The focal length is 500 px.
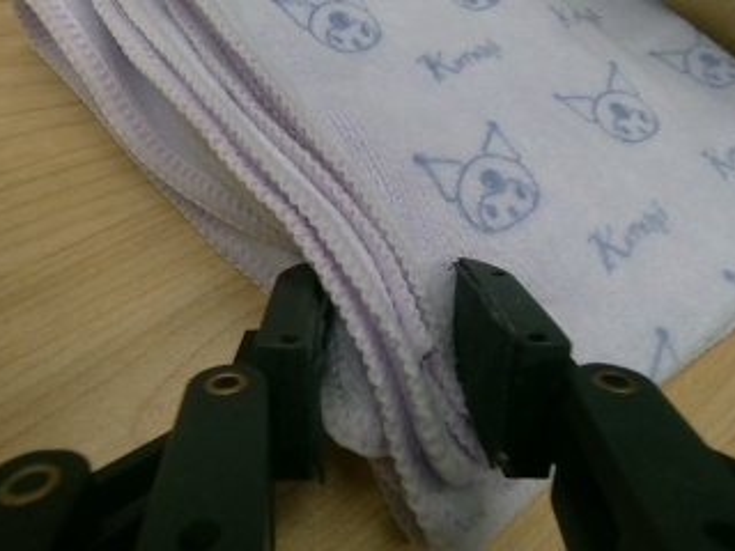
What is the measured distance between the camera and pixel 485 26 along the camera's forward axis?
14.2 centimetres

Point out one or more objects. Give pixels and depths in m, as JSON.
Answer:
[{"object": "towel", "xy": [543, 148], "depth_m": 0.108}]

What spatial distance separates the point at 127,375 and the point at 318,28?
0.281 ft

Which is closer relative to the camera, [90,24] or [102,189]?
[90,24]

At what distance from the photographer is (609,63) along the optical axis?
14.7cm

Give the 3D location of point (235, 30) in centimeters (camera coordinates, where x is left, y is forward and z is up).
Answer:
(2.5, 9.4, 4.7)

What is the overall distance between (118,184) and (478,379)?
95mm

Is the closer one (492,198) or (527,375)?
(527,375)

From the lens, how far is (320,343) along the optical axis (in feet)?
0.260

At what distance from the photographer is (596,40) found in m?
0.152

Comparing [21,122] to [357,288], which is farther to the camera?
[21,122]

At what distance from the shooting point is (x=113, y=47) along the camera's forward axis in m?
0.096

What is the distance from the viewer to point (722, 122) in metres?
0.149

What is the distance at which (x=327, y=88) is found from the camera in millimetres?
101

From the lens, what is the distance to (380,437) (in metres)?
0.081

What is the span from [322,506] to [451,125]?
81mm

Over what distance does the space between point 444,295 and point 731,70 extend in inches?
5.66

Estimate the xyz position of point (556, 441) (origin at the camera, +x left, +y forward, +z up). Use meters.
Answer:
(-0.027, 0.072, -0.024)
